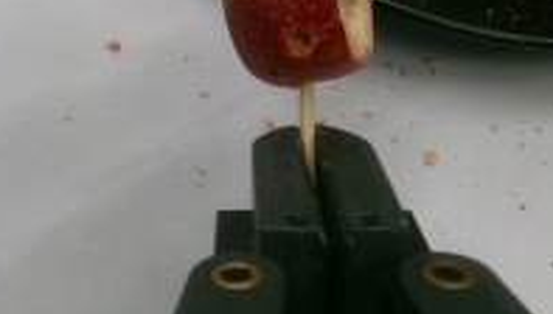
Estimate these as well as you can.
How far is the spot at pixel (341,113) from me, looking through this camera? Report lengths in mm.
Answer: About 176 millimetres.
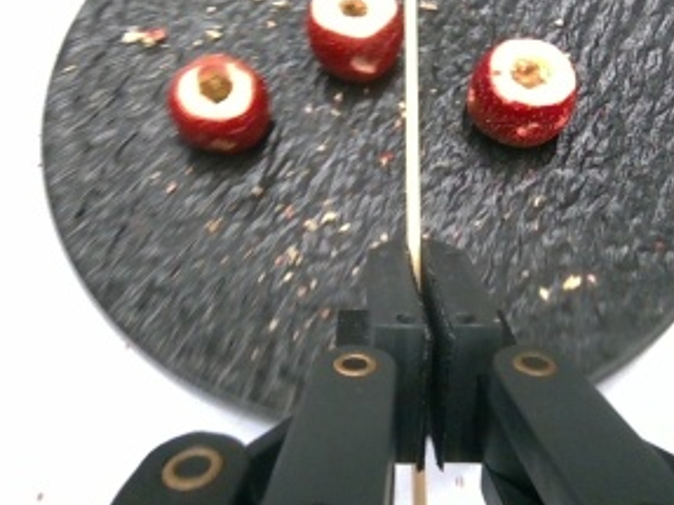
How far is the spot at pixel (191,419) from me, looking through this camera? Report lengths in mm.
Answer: About 145 millimetres.
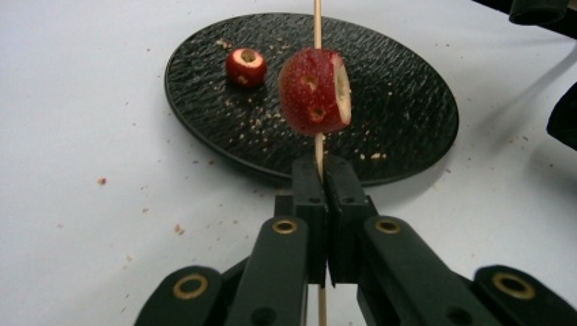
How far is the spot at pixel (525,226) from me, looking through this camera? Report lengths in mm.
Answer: About 174 millimetres.
